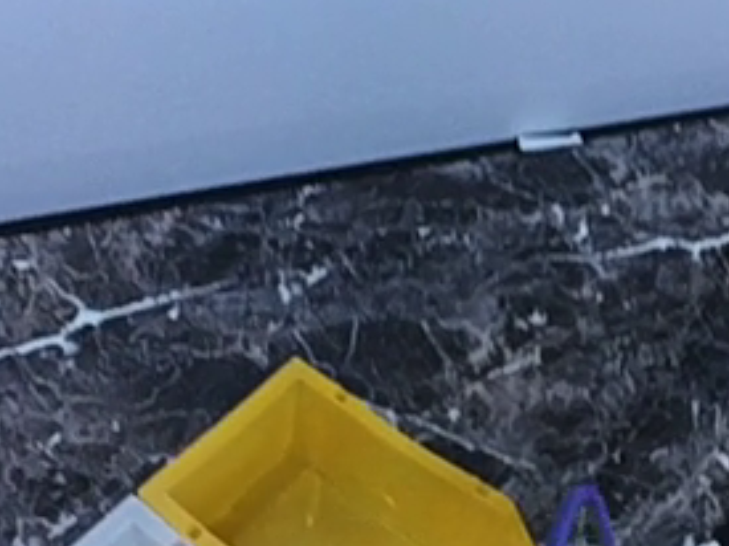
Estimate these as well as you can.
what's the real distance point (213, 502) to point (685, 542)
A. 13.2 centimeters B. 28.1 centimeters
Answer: B. 28.1 centimeters
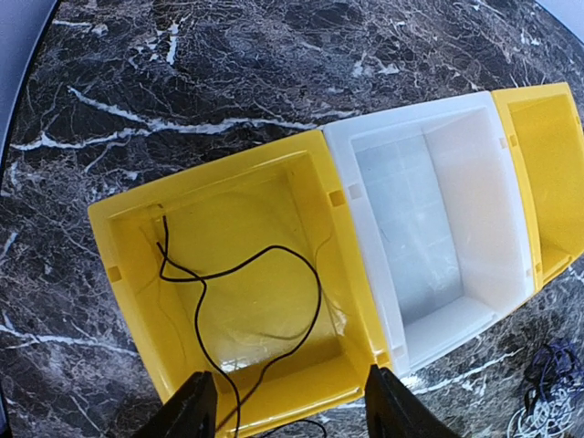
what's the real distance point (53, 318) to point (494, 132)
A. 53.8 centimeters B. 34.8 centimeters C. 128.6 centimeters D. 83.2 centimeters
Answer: B. 34.8 centimeters
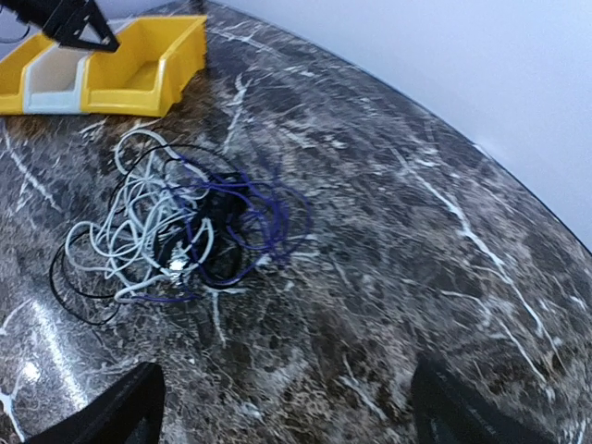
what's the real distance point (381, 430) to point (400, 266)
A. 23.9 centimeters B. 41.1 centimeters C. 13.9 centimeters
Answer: C. 13.9 centimeters
